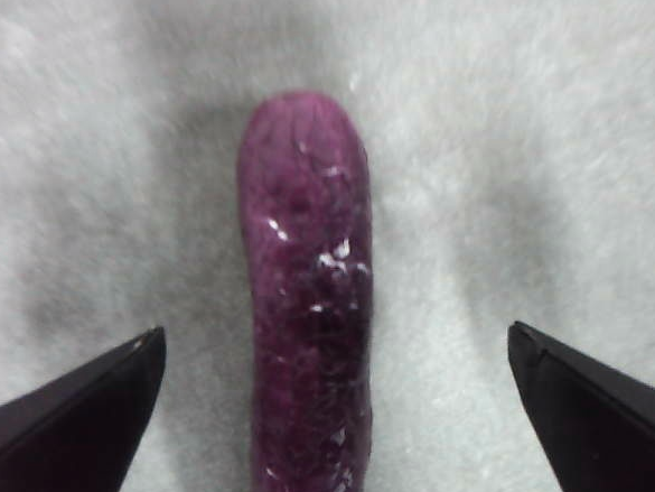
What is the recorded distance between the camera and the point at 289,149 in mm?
139

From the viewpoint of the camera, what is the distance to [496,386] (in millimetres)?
171

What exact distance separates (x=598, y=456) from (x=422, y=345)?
79mm

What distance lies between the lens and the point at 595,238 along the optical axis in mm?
177

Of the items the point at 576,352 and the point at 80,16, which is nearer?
the point at 576,352

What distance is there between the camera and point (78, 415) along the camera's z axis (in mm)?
94

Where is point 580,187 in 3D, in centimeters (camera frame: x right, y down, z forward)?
(9.0, -2.1, 17.9)

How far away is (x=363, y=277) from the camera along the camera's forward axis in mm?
143

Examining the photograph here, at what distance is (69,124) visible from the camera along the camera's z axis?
0.182 m

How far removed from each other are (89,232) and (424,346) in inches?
4.79

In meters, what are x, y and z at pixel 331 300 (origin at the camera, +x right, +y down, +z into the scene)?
(0.001, 0.015, 0.136)

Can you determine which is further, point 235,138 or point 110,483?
point 235,138

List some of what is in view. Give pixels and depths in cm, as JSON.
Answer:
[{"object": "eggplant", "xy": [309, 306], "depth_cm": 13.5}]

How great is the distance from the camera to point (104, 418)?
102 millimetres

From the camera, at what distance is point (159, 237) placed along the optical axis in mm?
177

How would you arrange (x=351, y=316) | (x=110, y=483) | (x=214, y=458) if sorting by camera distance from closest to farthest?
(x=110, y=483), (x=351, y=316), (x=214, y=458)

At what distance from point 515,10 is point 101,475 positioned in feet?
0.640

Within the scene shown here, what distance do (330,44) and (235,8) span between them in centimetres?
3.8
